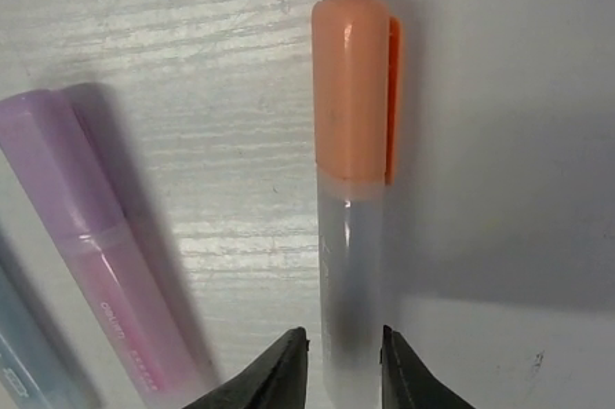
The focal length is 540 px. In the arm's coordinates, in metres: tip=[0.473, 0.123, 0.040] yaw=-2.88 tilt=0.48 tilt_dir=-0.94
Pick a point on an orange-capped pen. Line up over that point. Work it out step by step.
Orange-capped pen: pixel (353, 170)
Spot straight below the gripper: (352, 319)
Error right in the image ~ 0.002 m
Error up in the image ~ 0.048 m
Image right, in the arm's axes = (cos(yaw), sin(yaw)) = (cos(-2.88), sin(-2.88)) = (-0.966, -0.259)
Image up, in the arm's axes = (-sin(yaw), cos(yaw)) = (0.259, -0.966)
Move = error right * image right + error up * image up = 0.002 * (-0.966, -0.259) + 0.048 * (0.259, -0.966) = (0.011, -0.047) m
New position = tip + move = (0.473, 0.123) + (0.011, -0.047) = (0.484, 0.076) m
Length of the move = sqrt(0.011**2 + (-0.047)**2) = 0.048 m
Lined up already (within 0.02 m)? 0.048 >= 0.02, so no
